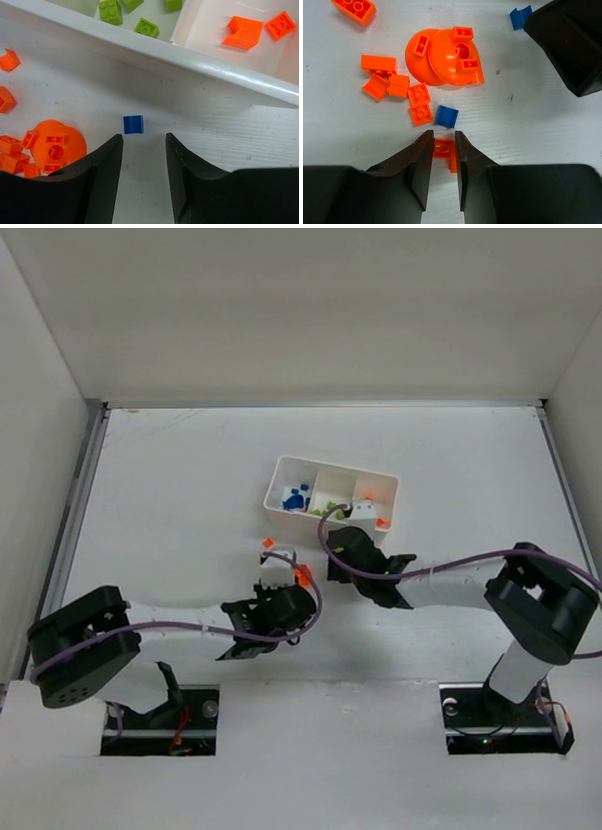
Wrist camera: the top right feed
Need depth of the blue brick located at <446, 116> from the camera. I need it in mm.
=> 151
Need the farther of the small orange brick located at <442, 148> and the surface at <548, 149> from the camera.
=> surface at <548, 149>
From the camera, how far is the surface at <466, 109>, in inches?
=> 6.3
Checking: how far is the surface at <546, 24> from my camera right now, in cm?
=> 12.8
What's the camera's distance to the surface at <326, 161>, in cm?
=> 13.8
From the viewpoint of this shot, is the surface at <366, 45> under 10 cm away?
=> No
